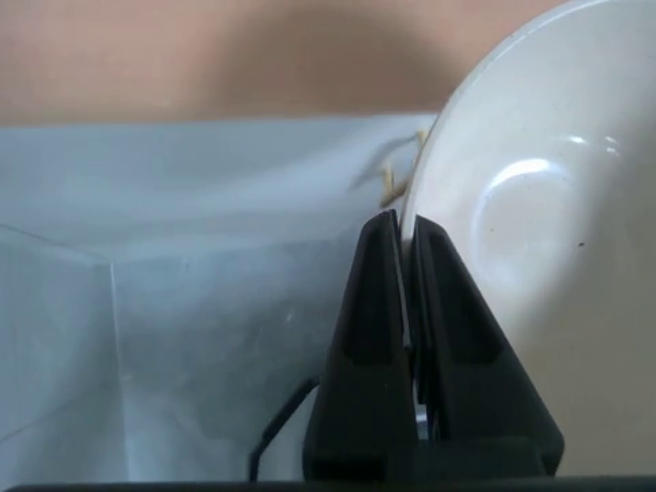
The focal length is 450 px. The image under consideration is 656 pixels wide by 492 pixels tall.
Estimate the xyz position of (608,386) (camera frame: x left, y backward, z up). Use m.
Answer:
(-0.106, -0.157, -0.053)

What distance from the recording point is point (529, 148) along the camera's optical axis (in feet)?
0.541

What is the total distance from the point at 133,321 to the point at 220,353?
17.2cm

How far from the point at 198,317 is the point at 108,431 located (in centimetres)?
24.1

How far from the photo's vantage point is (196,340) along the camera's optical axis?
2.930 ft

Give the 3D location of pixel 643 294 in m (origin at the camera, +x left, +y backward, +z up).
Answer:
(-0.129, -0.168, -0.020)

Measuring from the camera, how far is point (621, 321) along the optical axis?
0.168m

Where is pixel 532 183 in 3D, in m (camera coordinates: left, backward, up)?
(-0.082, -0.170, 0.025)

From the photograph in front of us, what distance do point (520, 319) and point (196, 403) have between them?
836mm

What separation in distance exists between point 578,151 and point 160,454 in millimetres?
924

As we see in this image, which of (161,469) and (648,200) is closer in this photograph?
(648,200)

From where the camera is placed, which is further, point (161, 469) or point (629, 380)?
point (161, 469)

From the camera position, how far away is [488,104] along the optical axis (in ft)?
0.471

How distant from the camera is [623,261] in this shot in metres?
0.172

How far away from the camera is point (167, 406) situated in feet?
2.873

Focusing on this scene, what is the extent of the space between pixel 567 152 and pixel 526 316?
67 millimetres

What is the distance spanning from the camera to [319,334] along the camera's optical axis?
0.946 meters

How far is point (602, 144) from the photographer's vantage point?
0.164 meters

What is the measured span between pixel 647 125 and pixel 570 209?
4.1 cm

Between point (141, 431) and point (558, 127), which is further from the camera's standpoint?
point (141, 431)

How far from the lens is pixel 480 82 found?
5.06 inches
